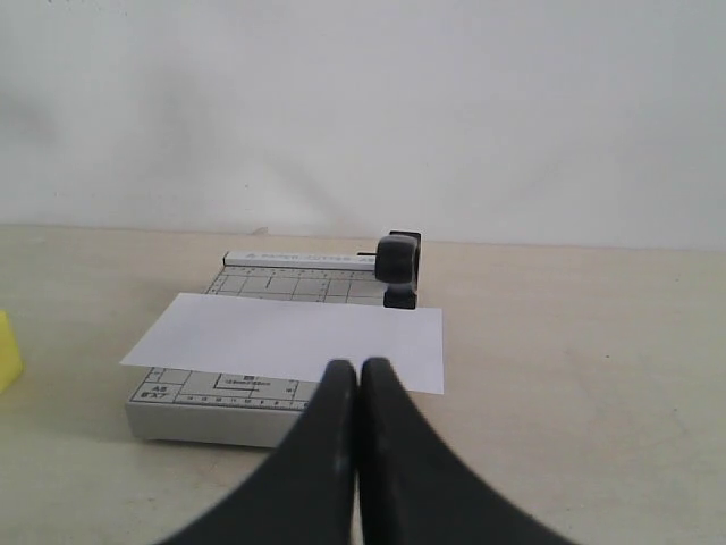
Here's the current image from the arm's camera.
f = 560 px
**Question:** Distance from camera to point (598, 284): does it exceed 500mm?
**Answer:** Yes

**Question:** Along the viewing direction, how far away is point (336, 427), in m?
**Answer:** 0.088m

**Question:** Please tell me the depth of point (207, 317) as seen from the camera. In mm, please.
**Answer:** 482mm

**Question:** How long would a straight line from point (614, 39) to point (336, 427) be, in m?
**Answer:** 0.594m

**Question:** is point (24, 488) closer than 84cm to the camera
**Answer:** Yes

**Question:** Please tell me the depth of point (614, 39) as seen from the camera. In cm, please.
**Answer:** 56.7cm

